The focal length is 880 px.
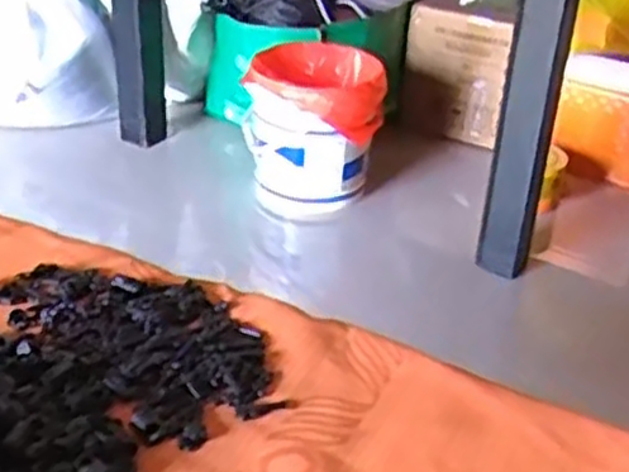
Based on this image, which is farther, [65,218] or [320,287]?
[65,218]

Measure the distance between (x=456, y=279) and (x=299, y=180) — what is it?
602 mm

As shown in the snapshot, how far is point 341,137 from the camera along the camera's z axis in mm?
1623

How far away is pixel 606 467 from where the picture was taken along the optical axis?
1.534 feet

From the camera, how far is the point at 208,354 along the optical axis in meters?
0.523

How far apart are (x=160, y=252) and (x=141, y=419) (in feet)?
5.129

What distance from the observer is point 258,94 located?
64.92 inches

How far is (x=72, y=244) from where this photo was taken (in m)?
0.634

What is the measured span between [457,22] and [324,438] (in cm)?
151.5

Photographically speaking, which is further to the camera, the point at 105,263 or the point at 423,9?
the point at 423,9

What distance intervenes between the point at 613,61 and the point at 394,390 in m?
1.455

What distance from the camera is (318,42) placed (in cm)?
176.6

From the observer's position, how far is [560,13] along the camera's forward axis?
1250 millimetres

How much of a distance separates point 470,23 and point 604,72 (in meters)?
0.293

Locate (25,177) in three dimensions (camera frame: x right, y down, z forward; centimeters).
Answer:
(-66.0, -13.3, 199.1)

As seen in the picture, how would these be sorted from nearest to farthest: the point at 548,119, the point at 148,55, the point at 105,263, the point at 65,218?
the point at 105,263 < the point at 548,119 < the point at 148,55 < the point at 65,218

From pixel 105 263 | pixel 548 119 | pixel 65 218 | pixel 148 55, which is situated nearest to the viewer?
pixel 105 263

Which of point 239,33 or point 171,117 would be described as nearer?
point 239,33

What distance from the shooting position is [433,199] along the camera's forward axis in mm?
2064

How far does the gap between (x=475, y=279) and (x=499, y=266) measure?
0.541m

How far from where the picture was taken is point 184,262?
2019 millimetres

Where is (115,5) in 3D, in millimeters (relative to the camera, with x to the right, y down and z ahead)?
(-407, -471, 1784)

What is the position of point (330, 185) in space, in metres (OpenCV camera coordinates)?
(0.032, -0.098, 1.690)
